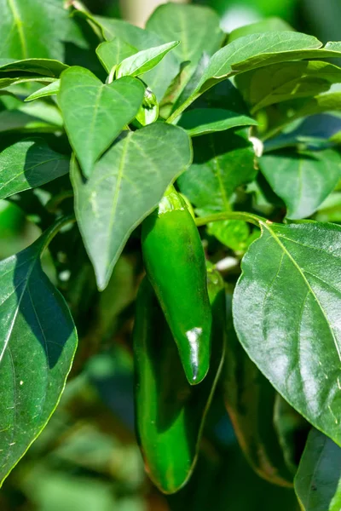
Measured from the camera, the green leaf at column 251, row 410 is 39.6 cm away.
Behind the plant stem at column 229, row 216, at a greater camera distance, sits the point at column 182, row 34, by 6.2 cm.
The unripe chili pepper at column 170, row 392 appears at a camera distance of 35.4 cm.
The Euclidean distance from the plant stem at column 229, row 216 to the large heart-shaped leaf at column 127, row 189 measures 7.0 cm.
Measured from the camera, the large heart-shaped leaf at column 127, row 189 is 27.8 cm away.
